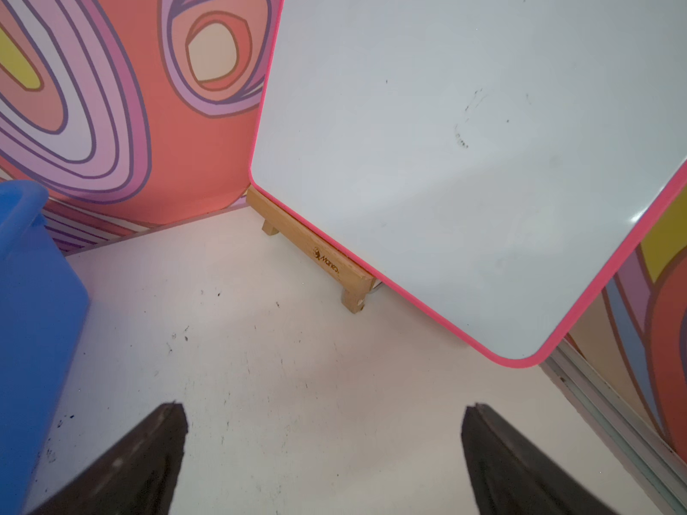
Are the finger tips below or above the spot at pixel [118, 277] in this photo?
below
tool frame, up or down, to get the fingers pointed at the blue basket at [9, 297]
down
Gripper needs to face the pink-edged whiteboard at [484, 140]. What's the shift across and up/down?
right: 4.1 inches, up: 2.6 inches
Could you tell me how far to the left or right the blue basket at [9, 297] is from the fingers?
left: 9.5 inches
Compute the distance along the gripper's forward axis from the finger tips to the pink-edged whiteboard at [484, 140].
5.8 inches
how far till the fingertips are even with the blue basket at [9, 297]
4.6 inches
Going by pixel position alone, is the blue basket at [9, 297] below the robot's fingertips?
no
